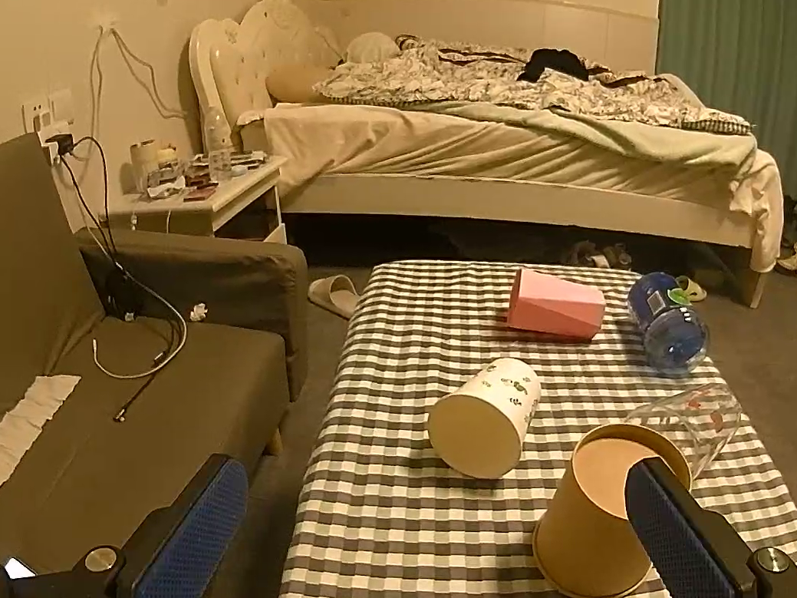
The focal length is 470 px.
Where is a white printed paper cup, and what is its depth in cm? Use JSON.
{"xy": [480, 423], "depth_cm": 31.5}
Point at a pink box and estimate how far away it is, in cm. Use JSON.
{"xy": [552, 305], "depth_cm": 46.3}
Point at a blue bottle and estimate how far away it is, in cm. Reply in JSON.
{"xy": [672, 329], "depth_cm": 42.3}
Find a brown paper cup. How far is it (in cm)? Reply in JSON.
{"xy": [587, 547], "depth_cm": 23.3}
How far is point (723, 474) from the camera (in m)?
0.33
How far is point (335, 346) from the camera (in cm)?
133.4
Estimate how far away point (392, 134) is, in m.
1.41
